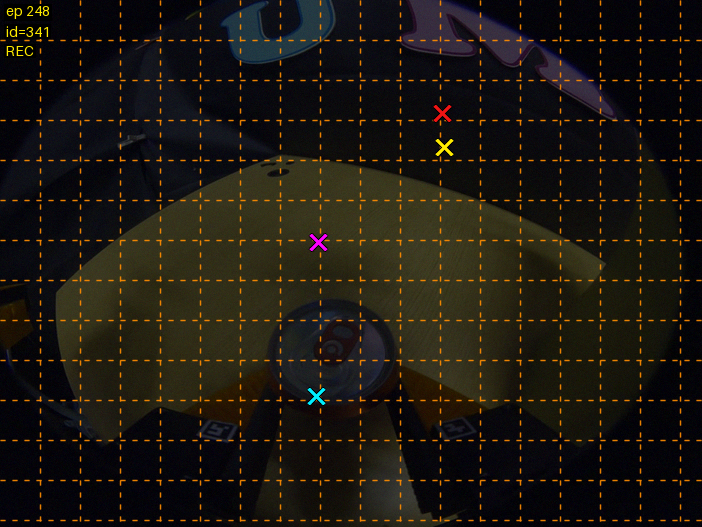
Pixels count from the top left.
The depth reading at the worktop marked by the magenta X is 306 mm.
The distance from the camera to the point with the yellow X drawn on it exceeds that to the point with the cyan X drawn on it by 276 mm.
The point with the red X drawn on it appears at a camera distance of 295 mm.
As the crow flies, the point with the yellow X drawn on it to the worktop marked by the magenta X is 303 mm.
